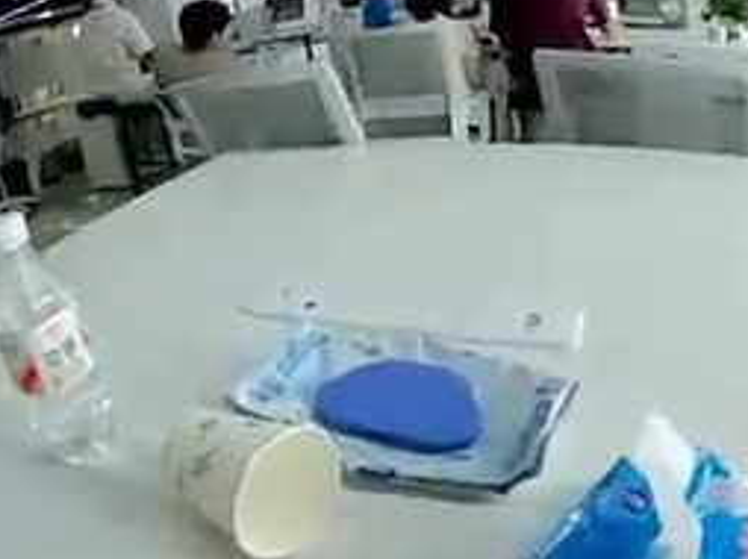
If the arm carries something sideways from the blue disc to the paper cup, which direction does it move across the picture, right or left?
left

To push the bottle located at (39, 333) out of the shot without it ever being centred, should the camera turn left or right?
right

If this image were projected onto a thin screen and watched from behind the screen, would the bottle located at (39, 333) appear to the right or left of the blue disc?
right

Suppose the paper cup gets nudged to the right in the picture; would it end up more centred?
yes

